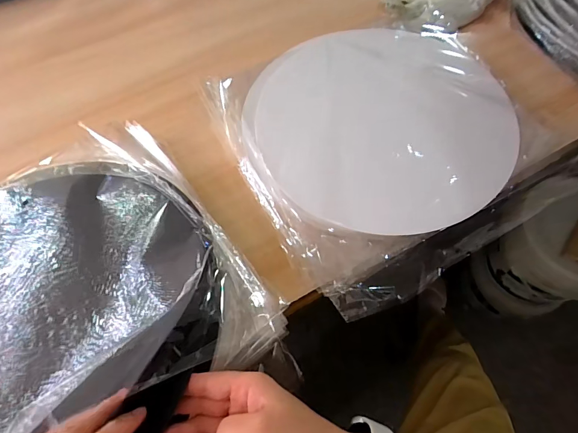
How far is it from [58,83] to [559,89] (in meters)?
0.671

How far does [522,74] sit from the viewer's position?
0.468 meters

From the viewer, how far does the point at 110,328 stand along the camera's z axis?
0.318m

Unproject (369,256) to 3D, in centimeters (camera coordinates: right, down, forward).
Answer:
(8.3, 4.1, 35.9)

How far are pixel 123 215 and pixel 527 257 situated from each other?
75.9cm

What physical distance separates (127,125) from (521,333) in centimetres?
124.9

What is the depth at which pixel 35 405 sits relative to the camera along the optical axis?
0.295m

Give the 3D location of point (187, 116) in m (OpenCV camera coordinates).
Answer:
(-0.127, -0.127, 0.470)

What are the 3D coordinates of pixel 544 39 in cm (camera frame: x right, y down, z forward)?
(35.6, -24.7, 46.9)

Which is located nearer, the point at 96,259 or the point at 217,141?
the point at 96,259

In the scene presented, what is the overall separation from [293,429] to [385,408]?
0.841 metres

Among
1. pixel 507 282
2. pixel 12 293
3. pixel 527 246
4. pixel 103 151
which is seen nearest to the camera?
pixel 12 293

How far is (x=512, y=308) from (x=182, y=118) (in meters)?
0.928

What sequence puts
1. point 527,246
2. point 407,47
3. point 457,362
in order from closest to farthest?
1. point 407,47
2. point 457,362
3. point 527,246

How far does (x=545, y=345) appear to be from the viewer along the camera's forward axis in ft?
3.632

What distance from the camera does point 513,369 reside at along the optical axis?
989 mm

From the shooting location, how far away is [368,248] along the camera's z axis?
14.13 inches

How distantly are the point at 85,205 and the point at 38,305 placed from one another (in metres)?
0.099

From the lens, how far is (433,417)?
0.583 m

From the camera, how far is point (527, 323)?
3.632 feet

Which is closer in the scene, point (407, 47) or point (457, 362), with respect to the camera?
point (407, 47)

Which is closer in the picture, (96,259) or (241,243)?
(96,259)

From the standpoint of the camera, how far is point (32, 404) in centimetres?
29.5
